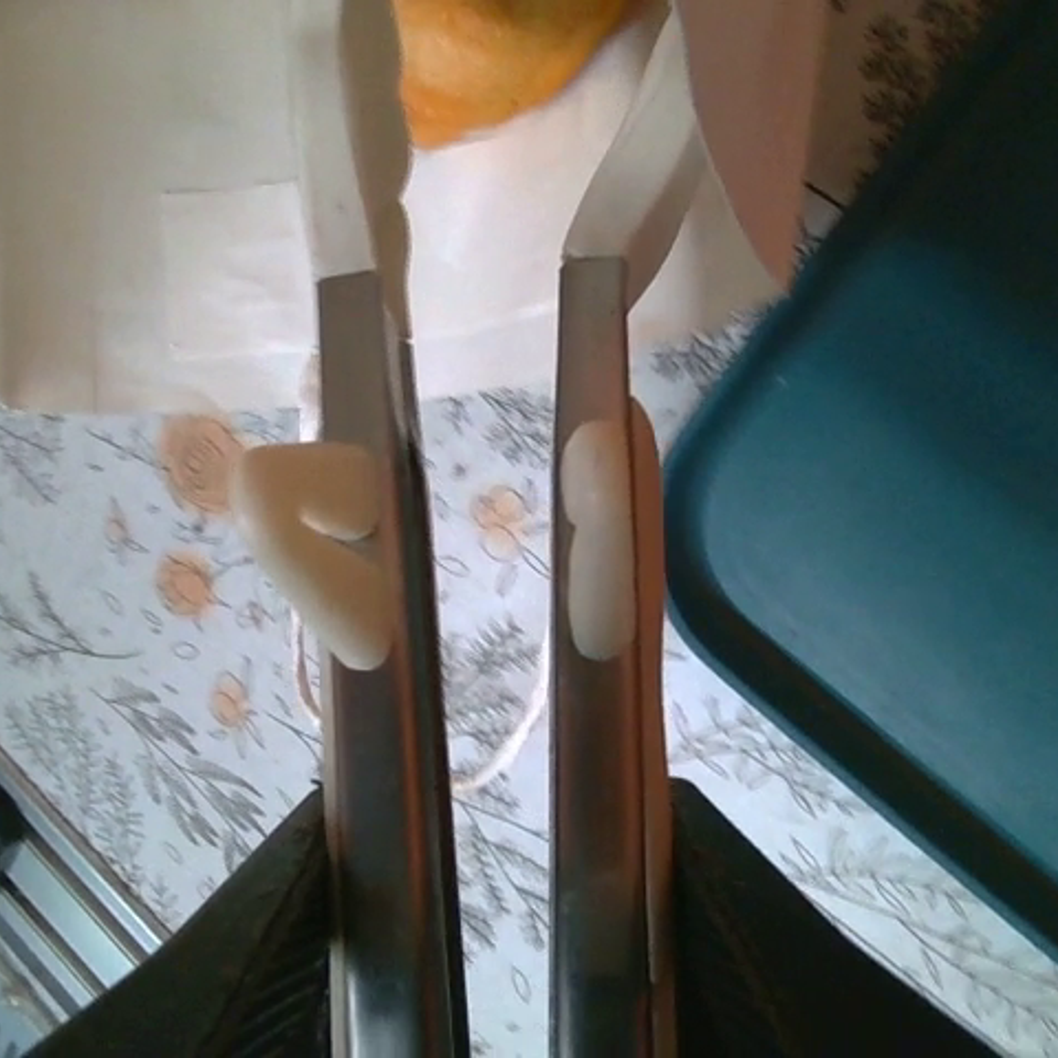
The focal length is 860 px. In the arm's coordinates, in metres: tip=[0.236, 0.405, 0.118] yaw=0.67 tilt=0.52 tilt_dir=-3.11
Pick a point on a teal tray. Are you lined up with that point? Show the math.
Teal tray: pixel (926, 486)
Spot straight below the gripper: (499, 824)
Error right in the image ≈ 0.045 m
Error up in the image ≈ 0.029 m
Image right, in the arm's axes = (cos(yaw), sin(yaw)) = (cos(0.67), sin(0.67)) = (0.784, 0.621)
Image up, in the arm's axes = (-sin(yaw), cos(yaw)) = (-0.621, 0.784)
Move = error right · image right + error up · image up = 0.045 · (0.784, 0.621) + 0.029 · (-0.621, 0.784) = (0.017, 0.051) m
Target = tip + move = (0.236, 0.405) + (0.017, 0.051) = (0.253, 0.456) m
Distance to move = √(0.017² + 0.051²) = 0.054 m
Lined up (within 0.02 m)? 0.054 ≥ 0.02, so no
